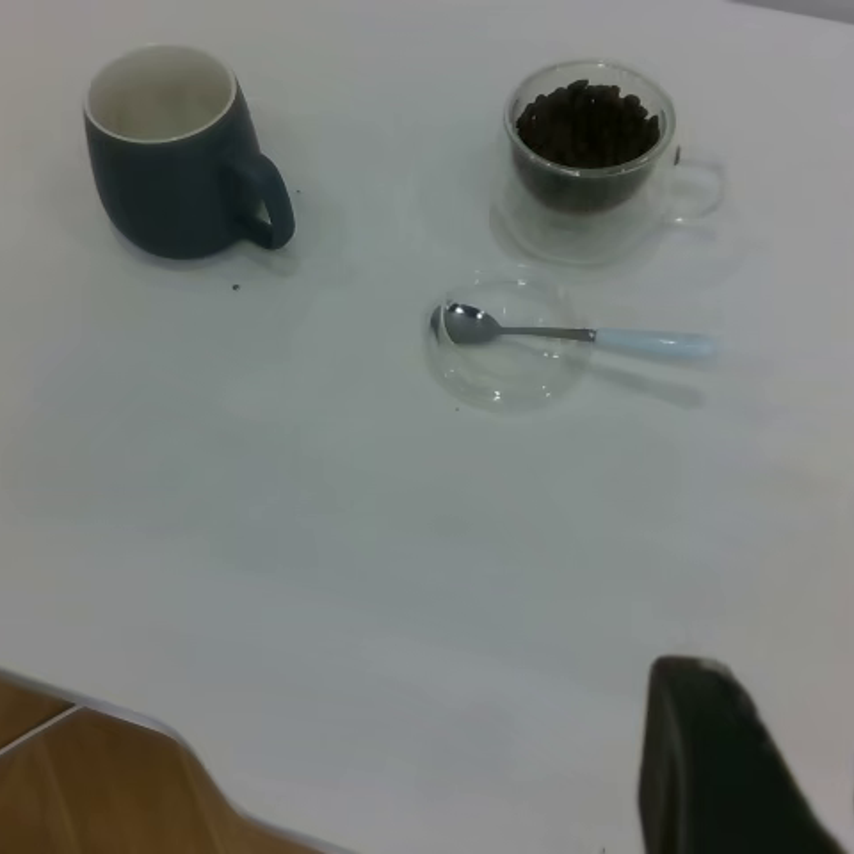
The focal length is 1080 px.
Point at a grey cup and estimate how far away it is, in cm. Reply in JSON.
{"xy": [171, 152], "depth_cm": 54.3}
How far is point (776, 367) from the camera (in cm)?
55.8
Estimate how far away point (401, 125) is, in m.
0.662
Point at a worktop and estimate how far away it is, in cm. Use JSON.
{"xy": [251, 536], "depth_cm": 52.0}
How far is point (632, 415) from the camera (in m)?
0.546
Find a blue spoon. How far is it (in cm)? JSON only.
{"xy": [573, 331], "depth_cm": 57.5}
